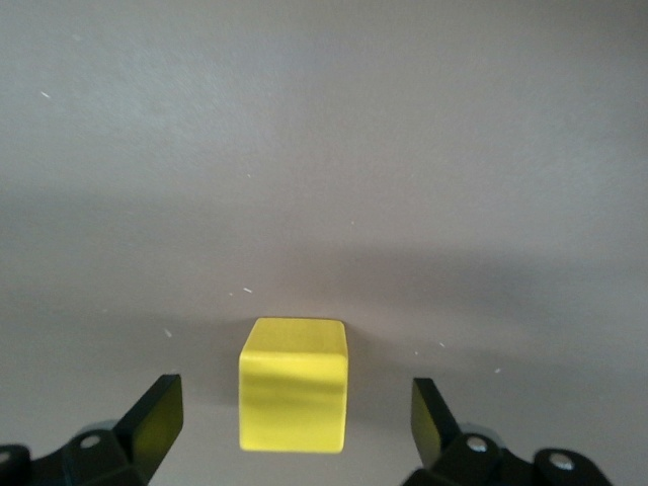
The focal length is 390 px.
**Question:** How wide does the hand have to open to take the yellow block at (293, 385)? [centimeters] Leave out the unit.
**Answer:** 4.9

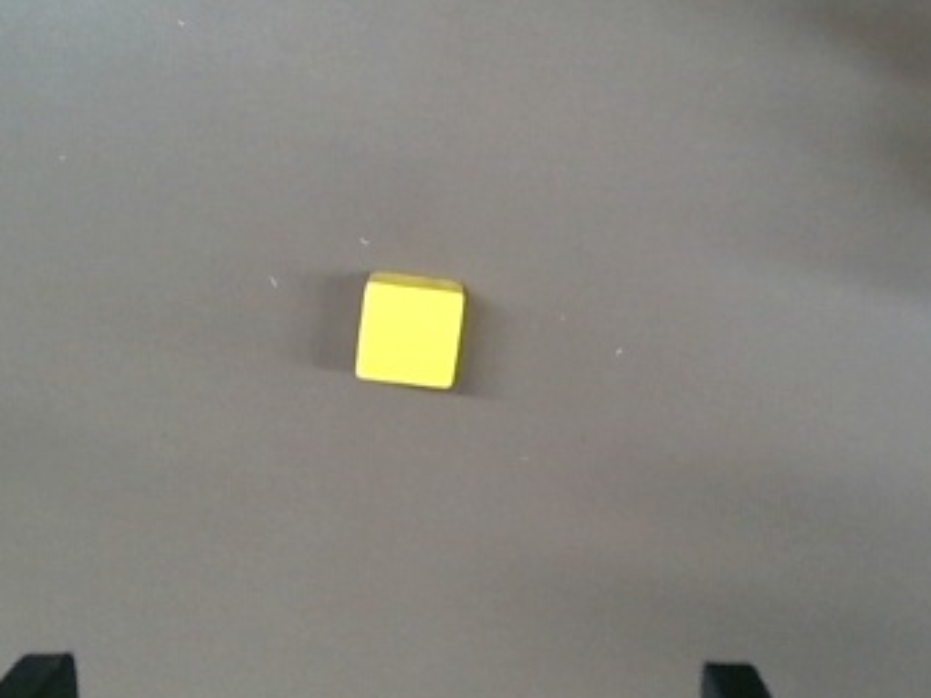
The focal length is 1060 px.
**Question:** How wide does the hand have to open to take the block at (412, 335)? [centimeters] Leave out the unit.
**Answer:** 5.4

